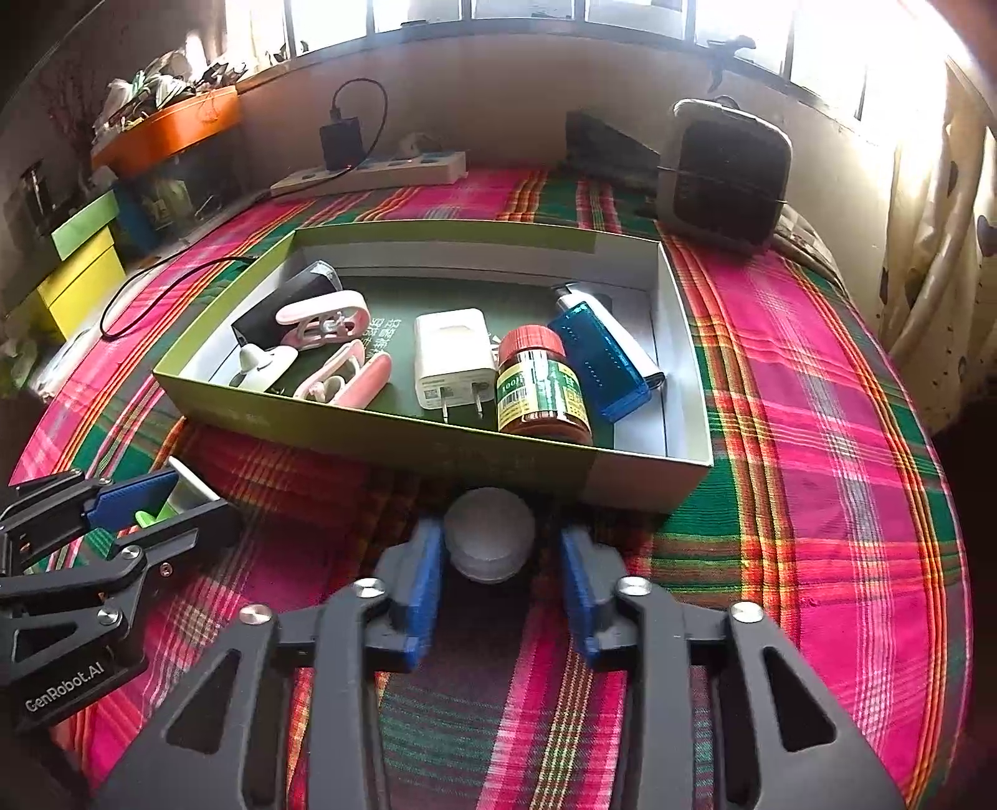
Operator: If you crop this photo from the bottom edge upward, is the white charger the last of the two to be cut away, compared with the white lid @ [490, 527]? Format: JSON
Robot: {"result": "yes"}
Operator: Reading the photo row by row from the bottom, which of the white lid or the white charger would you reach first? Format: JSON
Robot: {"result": "the white lid"}
